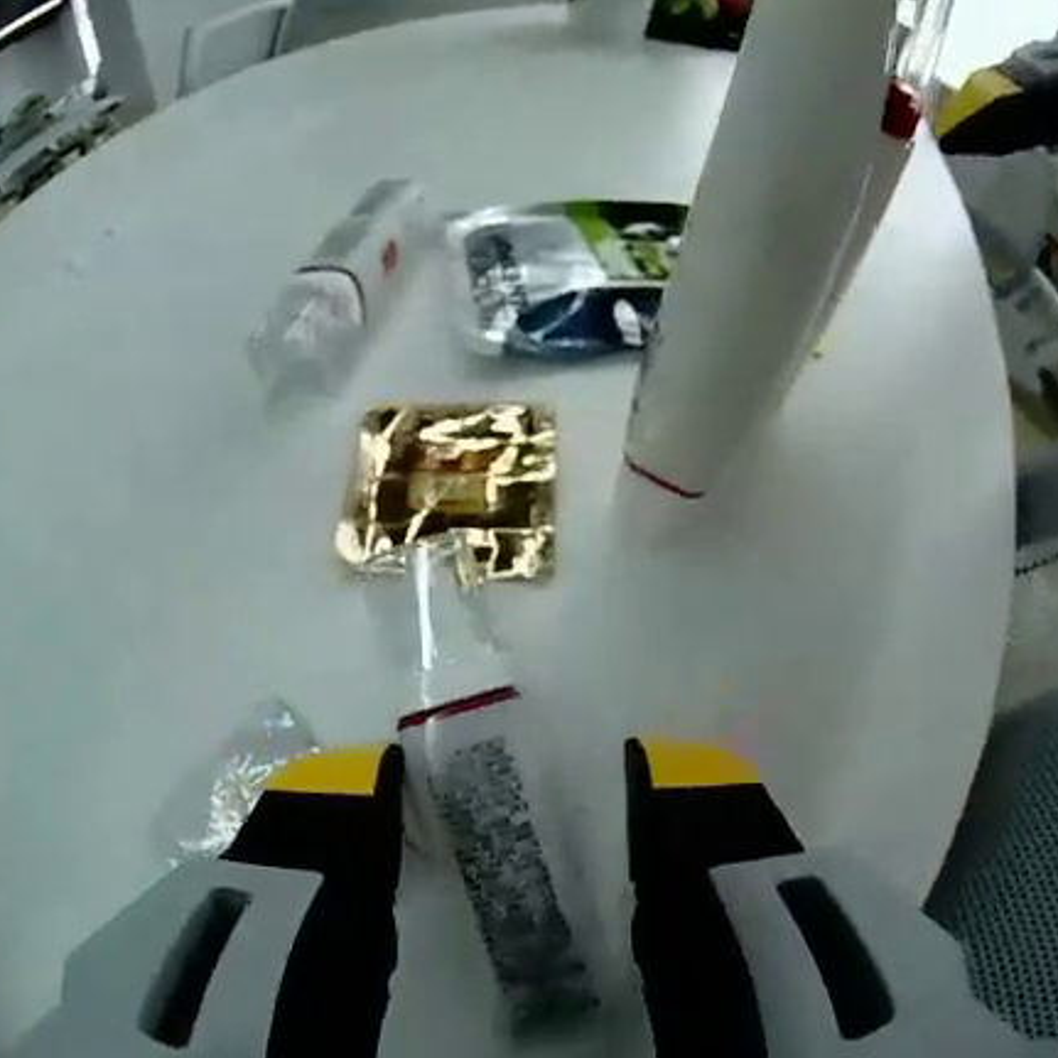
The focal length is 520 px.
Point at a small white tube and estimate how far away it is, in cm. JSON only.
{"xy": [337, 310], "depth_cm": 17.6}
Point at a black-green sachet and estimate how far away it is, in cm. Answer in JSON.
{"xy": [568, 278], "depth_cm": 20.3}
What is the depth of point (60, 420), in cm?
18.5
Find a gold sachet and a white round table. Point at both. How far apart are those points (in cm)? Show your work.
Gold sachet: pixel (447, 489), depth ~ 16.0 cm
White round table: pixel (55, 509), depth ~ 16.2 cm
Difference in the image plane ~ 17.3 cm
Depth difference = 16.2 - 16.0 = 0.2 cm
Total distance = sqrt(difference in the image plane**2 + depth difference**2) = sqrt(17.3**2 + 0.2**2) = 17.3 cm
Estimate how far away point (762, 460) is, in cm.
16.4
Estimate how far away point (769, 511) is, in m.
0.155
